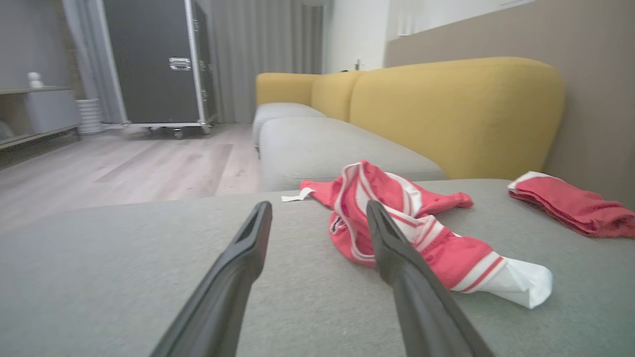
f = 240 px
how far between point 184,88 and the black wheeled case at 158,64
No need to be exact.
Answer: 11 inches
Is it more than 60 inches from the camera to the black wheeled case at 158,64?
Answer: yes
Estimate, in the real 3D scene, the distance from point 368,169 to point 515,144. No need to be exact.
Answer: 28 inches
